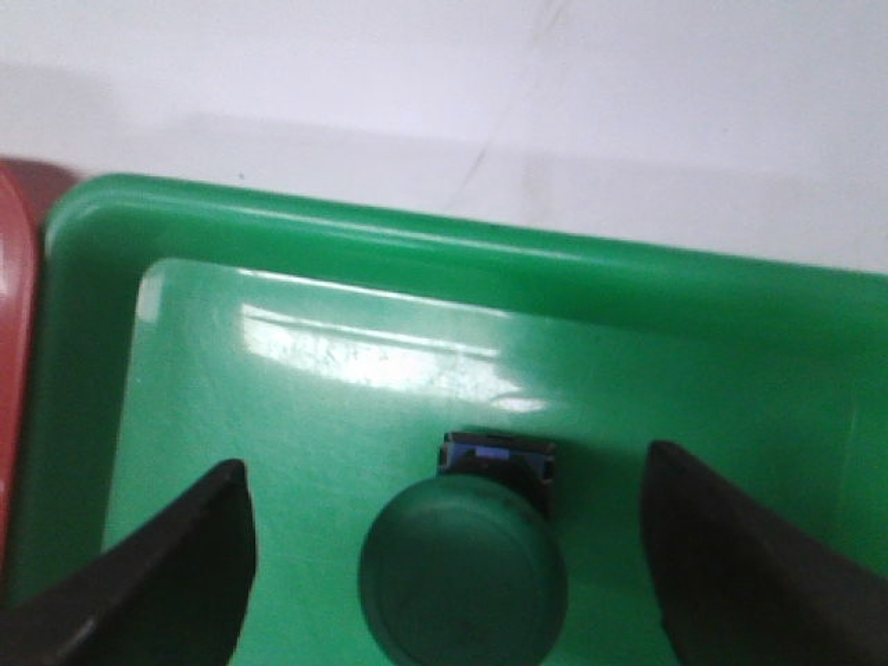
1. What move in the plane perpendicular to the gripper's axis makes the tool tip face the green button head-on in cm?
right 0.1 cm, then down 1.5 cm
